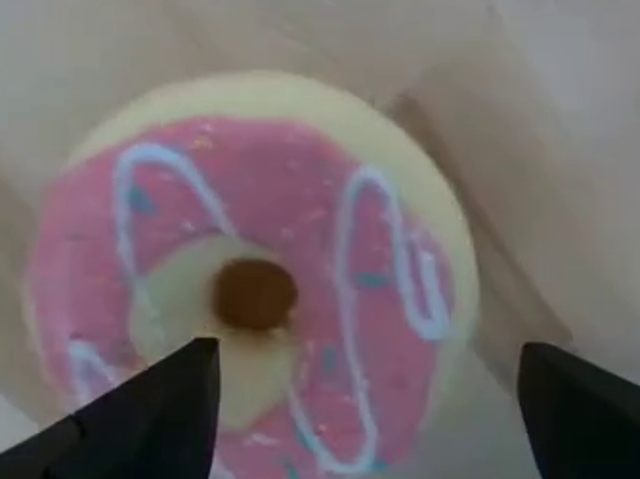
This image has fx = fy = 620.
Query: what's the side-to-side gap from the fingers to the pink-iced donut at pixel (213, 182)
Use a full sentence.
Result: The lateral shift required before the jaws line up with the pink-iced donut is 2.6 centimetres left.
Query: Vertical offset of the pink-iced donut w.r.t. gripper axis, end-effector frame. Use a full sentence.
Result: According to the wrist camera, the pink-iced donut sits relative to the claw's center line at 3.4 centimetres up.
